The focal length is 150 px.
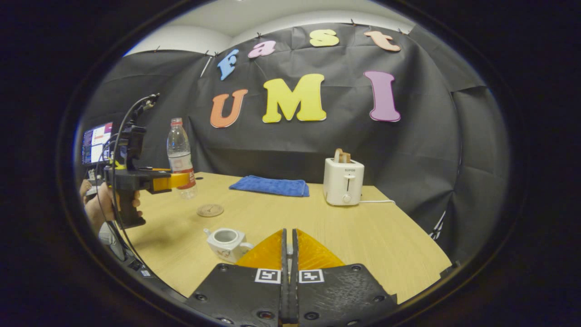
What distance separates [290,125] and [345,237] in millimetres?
634

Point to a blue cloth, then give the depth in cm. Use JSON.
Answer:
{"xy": [270, 185], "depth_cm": 64.8}

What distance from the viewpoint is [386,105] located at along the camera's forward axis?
0.492 meters

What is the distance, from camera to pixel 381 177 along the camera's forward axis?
61.9 cm

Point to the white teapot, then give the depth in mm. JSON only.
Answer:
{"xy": [226, 243], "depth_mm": 183}

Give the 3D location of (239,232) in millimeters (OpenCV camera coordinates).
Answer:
(-96, 133, 224)

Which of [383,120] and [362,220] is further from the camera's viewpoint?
[383,120]

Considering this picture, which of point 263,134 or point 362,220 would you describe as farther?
point 263,134

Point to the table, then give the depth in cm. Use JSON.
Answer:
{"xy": [363, 236], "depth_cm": 28.5}

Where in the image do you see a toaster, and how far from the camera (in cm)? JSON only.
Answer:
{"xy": [343, 181], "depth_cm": 45.4}

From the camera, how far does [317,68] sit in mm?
609

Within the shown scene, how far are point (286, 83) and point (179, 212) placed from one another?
2.809 feet

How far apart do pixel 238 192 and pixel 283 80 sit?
2.380 ft

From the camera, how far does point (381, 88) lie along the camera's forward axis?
475mm

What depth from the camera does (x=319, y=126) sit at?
666 mm

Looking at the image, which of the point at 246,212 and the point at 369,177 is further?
the point at 369,177

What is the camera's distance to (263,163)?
31.46 inches

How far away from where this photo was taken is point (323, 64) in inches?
23.34

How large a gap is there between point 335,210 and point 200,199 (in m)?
0.506

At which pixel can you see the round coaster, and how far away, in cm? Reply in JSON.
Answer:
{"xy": [209, 210], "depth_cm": 39.3}

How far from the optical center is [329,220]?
15.13 inches

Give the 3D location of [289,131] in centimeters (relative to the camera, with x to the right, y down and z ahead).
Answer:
(-1.5, -21.4, 72.9)
